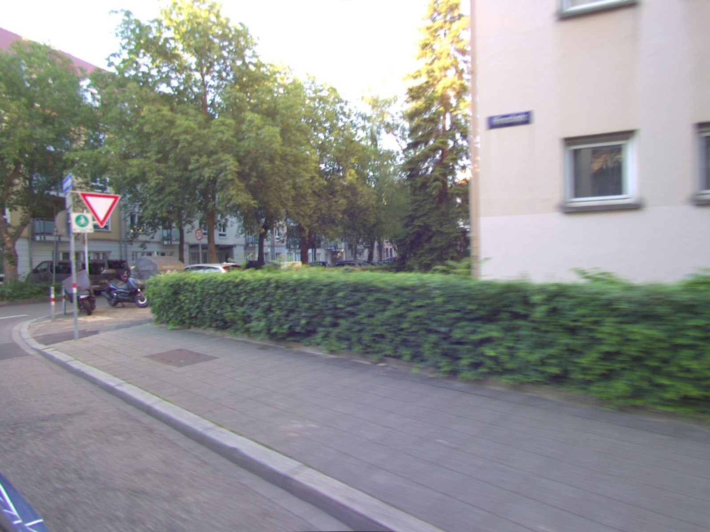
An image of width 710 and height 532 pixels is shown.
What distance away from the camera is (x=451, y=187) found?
81.2 feet

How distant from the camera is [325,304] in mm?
6515

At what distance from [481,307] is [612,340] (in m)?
1.29

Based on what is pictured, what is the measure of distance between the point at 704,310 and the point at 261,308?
19.8ft

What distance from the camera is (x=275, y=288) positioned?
23.8 feet

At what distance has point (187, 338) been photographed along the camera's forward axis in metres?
8.98

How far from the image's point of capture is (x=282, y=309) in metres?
7.22

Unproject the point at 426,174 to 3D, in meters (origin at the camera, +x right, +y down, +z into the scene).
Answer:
(4.23, -5.30, 26.20)

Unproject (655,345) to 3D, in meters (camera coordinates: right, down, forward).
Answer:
(2.51, 0.65, 3.74)

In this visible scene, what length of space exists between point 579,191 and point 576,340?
314 cm

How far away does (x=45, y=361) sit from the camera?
7.72 m

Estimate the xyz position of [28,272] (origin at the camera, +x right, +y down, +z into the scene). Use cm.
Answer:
(-1658, 31, 2225)

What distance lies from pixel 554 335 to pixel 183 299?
24.8ft

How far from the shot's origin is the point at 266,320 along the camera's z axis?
7592mm

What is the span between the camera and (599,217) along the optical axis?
638cm

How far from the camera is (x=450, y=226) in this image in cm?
2447

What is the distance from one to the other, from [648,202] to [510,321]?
10.1ft

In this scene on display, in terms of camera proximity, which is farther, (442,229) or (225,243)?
(225,243)

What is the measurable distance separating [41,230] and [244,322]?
2642cm

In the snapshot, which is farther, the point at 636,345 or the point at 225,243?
the point at 225,243

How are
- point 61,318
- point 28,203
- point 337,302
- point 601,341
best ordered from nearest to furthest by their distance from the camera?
point 601,341 < point 337,302 < point 61,318 < point 28,203

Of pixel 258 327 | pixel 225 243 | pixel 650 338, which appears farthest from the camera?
pixel 225 243

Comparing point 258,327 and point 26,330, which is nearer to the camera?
point 258,327
